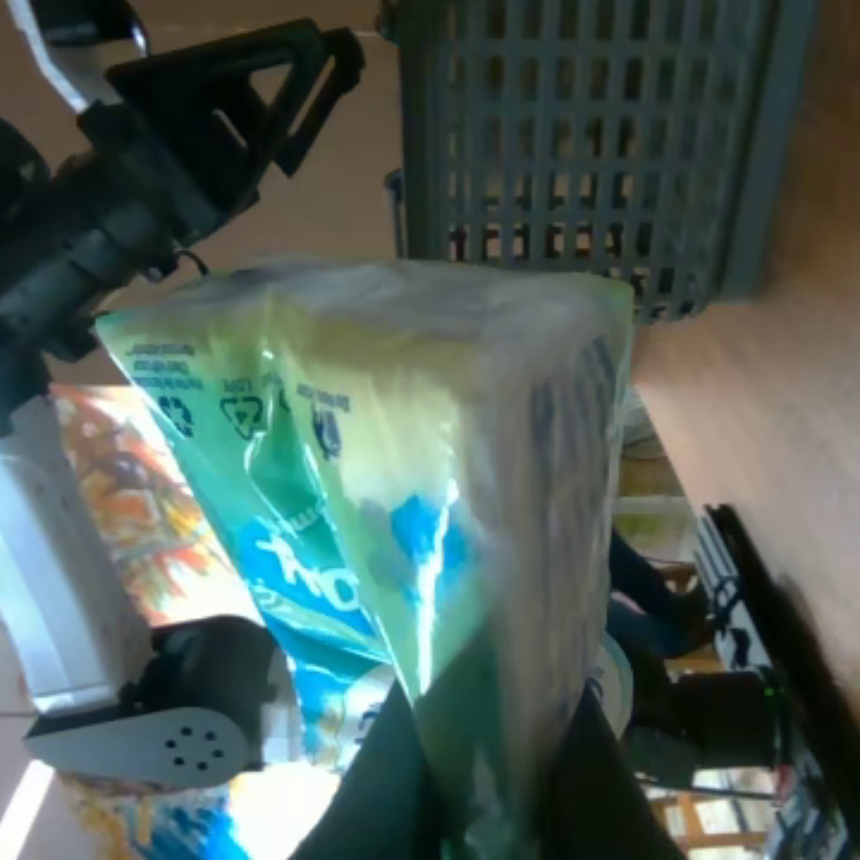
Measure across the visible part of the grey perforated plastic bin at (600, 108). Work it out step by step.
Physical span ≈ 27.3 cm
Opposite edges: (404, 161), (779, 161)
Span in the image = 779 − 404 = 375 px
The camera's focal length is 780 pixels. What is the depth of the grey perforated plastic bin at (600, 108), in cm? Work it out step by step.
Distance = focal length × physical span / span in the image = 780 × 27.3 / 375 = 56.8 cm
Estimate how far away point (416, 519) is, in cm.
6.8
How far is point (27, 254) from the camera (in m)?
0.361
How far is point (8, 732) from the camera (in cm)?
231.9
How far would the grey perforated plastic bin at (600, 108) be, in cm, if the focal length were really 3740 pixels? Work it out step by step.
Distance = focal length × physical span / span in the image = 3740 × 27.3 / 375 = 272.3 cm
